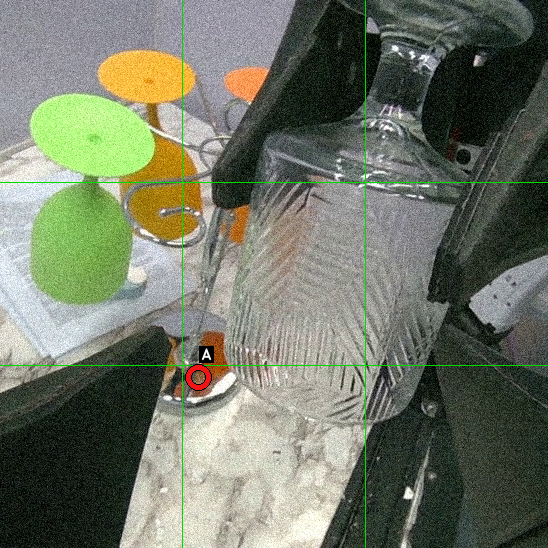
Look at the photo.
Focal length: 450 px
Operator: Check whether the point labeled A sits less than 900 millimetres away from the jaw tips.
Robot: yes
